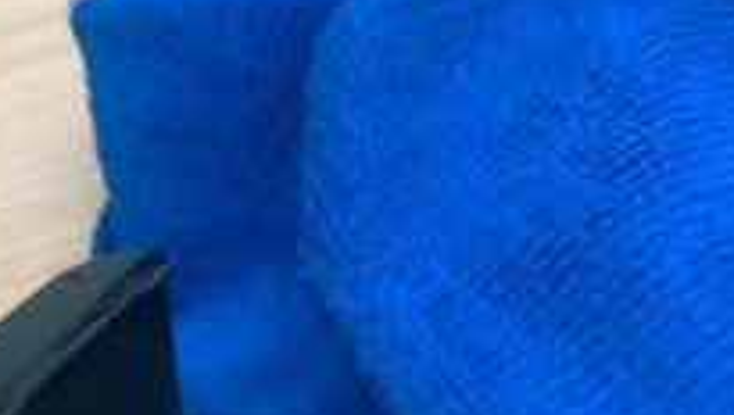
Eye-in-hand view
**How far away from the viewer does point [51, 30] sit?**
Around 16.1 cm.

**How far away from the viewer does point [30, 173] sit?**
Around 14.4 cm.

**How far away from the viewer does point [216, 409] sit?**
Around 9.8 cm.

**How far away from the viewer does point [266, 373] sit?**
Around 10.1 cm.

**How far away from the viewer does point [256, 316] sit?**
Around 10.6 cm.

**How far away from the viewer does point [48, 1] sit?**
Around 16.5 cm.

